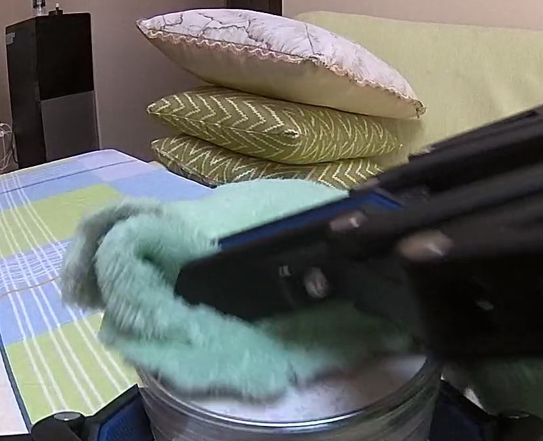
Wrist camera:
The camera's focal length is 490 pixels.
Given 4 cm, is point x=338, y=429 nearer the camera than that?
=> no
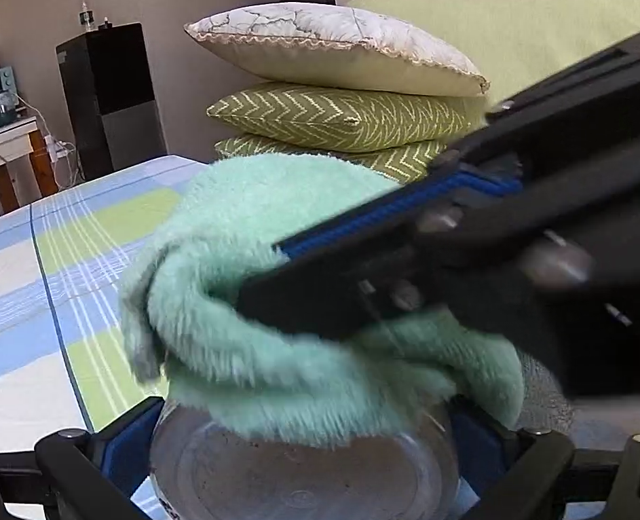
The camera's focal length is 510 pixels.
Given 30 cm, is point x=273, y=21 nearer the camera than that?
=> no
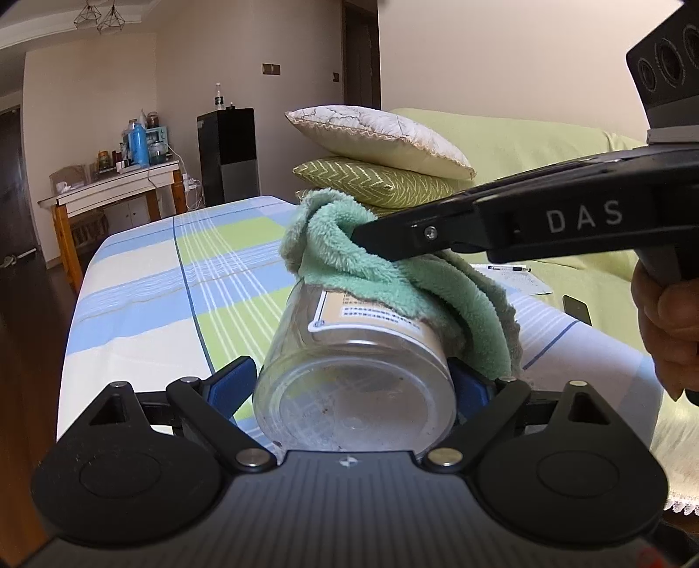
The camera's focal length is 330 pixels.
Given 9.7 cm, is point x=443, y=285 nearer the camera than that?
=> no
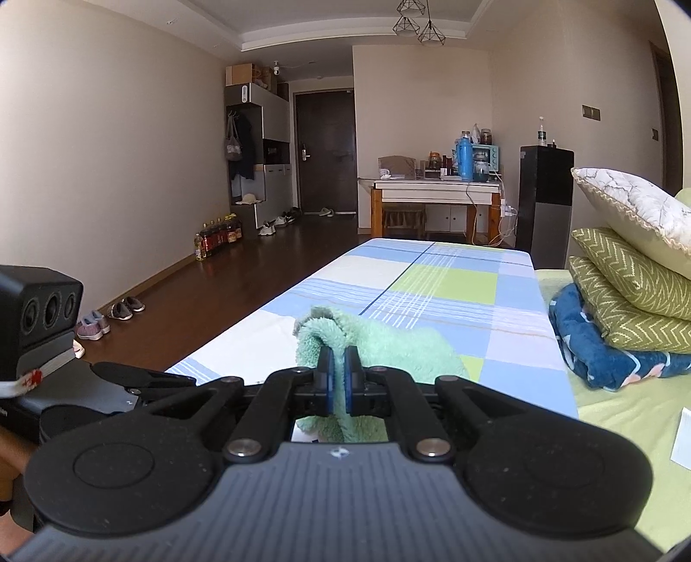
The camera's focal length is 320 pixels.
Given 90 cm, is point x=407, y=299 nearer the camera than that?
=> yes
